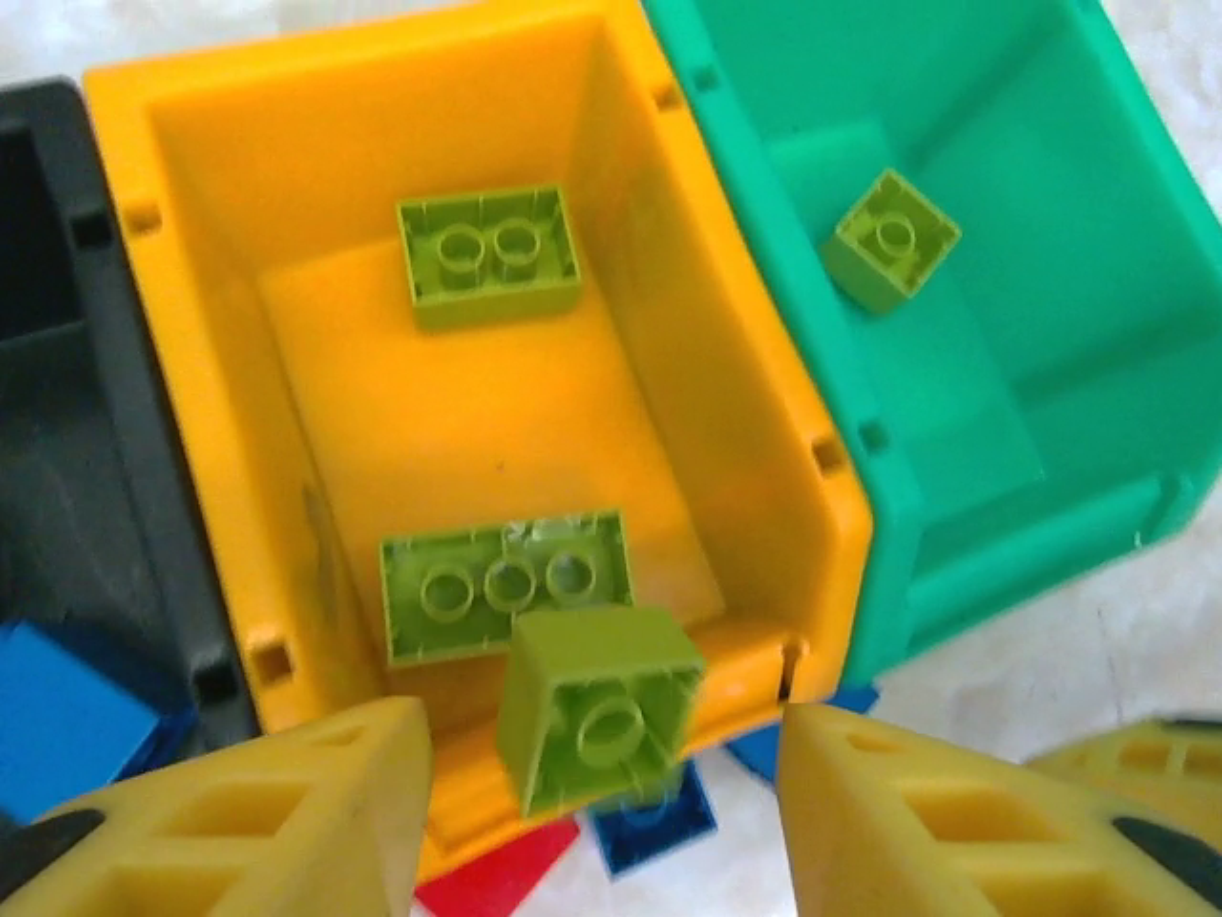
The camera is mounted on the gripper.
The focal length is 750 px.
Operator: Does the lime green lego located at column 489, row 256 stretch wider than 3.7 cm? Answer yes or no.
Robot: yes
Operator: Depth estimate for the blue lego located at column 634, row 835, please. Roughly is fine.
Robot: About 20 cm from the camera.
